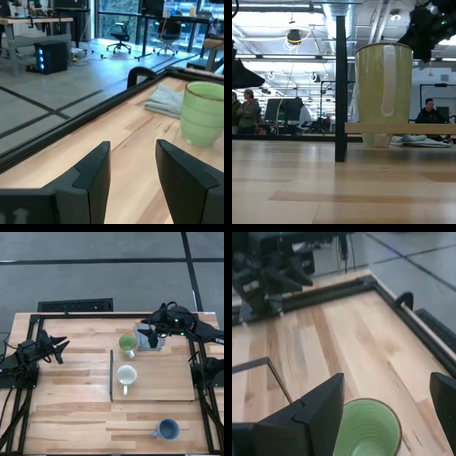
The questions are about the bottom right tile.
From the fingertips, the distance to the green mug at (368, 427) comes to 0.191 m.
